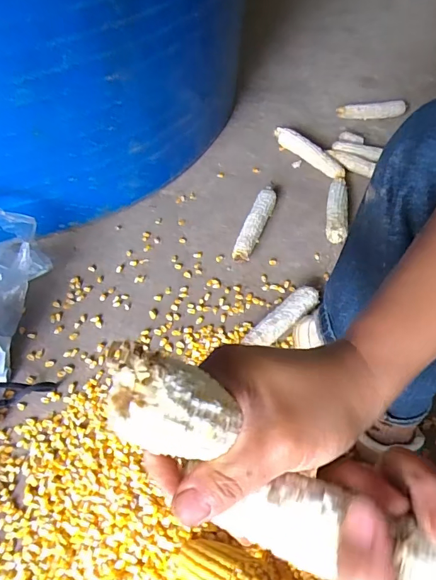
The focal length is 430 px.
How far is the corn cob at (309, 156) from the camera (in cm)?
93.7
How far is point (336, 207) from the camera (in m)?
0.83
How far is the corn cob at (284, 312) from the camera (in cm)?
70.0
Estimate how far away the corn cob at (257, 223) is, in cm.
81.6
